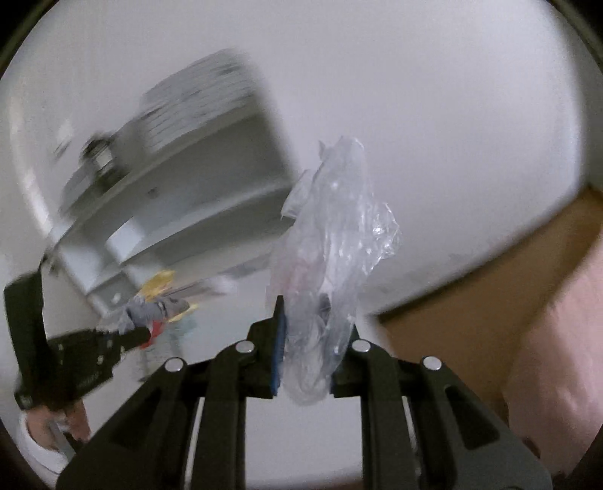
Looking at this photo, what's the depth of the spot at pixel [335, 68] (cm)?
47.0 cm

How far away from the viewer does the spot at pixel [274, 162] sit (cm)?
55.2 cm

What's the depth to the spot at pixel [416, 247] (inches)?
31.2 in

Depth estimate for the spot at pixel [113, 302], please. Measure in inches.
21.3 in

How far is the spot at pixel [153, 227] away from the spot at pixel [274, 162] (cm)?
40.2 cm

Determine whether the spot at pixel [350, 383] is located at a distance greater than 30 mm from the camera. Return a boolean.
True

